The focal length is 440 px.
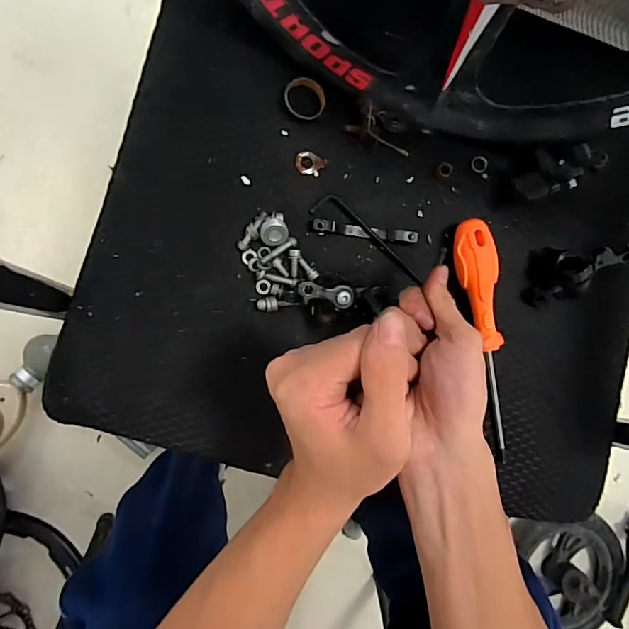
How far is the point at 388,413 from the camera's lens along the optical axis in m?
0.199

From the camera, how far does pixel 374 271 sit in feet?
1.196

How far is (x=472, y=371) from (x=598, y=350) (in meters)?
0.208

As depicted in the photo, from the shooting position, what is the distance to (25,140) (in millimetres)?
787

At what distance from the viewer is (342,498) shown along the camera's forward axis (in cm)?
23.0

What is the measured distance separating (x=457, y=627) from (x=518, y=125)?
0.358 metres

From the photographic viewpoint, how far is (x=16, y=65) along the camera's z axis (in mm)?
734

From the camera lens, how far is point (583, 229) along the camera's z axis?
385 millimetres

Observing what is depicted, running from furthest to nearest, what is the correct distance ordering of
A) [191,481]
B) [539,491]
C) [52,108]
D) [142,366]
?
[52,108], [191,481], [539,491], [142,366]

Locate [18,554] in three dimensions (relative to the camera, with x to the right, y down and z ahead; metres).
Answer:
(-0.504, 0.407, 0.791)

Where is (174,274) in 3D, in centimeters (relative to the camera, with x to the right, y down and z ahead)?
(-10.5, -3.1, 33.5)

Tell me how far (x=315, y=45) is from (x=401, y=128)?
94 millimetres

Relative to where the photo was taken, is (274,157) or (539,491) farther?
(539,491)

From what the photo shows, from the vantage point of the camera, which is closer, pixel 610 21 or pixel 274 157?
pixel 274 157

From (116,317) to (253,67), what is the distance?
21.6 centimetres

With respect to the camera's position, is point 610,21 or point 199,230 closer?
point 199,230

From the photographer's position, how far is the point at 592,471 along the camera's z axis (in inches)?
15.44

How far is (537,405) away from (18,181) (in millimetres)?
893

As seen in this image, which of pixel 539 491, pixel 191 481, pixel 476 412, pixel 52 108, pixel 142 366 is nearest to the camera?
pixel 476 412

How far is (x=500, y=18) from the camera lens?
0.906 feet

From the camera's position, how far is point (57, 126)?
0.823m

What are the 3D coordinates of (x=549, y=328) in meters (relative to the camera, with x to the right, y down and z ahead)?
(0.205, 0.012, 0.380)

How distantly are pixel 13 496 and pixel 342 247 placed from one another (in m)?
0.771
